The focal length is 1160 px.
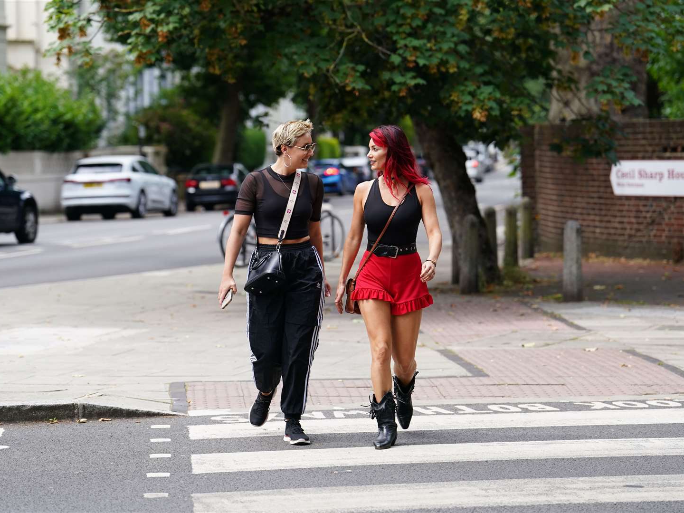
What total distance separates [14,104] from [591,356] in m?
26.3

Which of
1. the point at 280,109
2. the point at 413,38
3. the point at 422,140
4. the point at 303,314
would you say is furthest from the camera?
the point at 280,109

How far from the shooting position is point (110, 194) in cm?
2957

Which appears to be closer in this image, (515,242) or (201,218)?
(515,242)

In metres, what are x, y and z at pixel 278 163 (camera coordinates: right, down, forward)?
(-0.36, -0.52, 6.51)

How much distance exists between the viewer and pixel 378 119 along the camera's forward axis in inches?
615

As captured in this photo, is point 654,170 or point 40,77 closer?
point 654,170

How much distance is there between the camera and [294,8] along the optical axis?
41.5 ft

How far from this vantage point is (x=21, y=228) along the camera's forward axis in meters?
22.0

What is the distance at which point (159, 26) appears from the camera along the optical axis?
11704 millimetres

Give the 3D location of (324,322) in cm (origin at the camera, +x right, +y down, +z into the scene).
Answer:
(-18, 66, 1169)

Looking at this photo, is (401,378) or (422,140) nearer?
(401,378)

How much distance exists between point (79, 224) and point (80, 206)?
1413 mm

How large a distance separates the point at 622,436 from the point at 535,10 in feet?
21.6

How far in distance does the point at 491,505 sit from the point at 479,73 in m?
7.44

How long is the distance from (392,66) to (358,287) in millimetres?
6411

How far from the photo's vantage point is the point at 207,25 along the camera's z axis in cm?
1279

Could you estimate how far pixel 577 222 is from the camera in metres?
13.1

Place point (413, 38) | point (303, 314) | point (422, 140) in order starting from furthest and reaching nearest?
1. point (422, 140)
2. point (413, 38)
3. point (303, 314)

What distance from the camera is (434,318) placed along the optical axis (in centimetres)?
1195

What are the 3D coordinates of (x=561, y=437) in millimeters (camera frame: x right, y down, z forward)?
(1262, 1038, 6673)

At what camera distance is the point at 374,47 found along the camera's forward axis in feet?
41.4

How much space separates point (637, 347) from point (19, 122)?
26411mm
